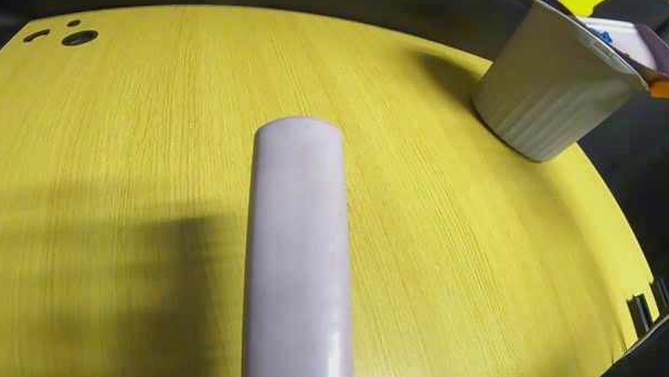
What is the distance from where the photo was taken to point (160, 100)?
319mm

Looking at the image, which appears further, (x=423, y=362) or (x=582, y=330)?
(x=582, y=330)

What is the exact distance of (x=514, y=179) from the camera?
17.34 inches

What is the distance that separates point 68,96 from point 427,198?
0.40 m

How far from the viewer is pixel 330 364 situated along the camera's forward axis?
97mm

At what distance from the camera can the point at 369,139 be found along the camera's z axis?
37.9 cm

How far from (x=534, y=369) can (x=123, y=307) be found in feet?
1.21

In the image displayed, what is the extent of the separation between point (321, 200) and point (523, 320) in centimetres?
29.4

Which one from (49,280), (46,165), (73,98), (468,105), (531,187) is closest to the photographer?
(49,280)

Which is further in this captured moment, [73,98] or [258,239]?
[73,98]

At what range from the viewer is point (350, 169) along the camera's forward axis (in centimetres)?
33.8

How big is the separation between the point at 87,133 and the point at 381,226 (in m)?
0.29

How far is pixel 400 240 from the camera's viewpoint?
30.3 cm

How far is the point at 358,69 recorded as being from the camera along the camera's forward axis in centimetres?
48.1

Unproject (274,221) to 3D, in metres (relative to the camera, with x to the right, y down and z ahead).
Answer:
(-0.021, 0.013, 0.122)

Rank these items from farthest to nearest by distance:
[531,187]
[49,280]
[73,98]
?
1. [531,187]
2. [73,98]
3. [49,280]

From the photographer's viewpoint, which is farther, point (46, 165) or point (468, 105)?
point (468, 105)

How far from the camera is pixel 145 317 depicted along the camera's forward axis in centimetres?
18.8

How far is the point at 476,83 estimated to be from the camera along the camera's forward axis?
24.21 inches

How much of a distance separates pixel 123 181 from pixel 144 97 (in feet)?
0.41

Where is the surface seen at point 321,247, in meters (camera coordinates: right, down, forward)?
(-0.004, 0.023, 0.119)

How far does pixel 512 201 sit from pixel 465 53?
495 millimetres

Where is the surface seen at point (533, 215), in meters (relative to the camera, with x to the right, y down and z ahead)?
(0.260, 0.027, 0.408)
